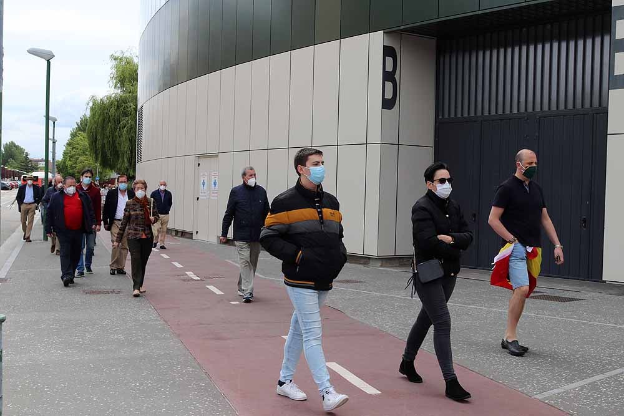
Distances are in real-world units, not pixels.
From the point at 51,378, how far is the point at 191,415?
159 centimetres

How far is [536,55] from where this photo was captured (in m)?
13.1

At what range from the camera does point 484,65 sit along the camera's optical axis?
46.2ft

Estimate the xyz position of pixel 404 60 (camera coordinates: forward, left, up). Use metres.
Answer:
(14.64, -1.92, 3.07)

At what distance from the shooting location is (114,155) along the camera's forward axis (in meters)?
43.0

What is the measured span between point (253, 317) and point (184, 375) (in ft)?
9.15

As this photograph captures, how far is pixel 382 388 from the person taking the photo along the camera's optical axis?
5500 millimetres

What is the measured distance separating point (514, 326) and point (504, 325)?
1.53 m

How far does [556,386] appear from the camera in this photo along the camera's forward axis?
5.58 meters

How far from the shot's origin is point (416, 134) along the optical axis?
1488cm

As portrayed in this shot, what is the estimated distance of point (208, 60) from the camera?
855 inches

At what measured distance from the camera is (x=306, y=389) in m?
5.45

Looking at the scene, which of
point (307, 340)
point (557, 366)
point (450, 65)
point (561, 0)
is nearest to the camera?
point (307, 340)

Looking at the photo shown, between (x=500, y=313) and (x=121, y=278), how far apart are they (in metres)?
6.61

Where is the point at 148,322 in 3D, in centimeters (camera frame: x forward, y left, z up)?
(816, 190, -134)

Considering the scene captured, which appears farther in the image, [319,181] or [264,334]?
[264,334]

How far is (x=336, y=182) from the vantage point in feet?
50.5

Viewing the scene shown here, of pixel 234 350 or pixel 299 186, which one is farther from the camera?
pixel 234 350

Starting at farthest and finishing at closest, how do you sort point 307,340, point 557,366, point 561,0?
point 561,0, point 557,366, point 307,340

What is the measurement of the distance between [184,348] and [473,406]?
300cm

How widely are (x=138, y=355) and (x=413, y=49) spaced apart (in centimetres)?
1019

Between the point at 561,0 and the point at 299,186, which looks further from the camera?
the point at 561,0

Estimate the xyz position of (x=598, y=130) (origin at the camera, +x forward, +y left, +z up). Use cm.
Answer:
(1214, -495, 135)
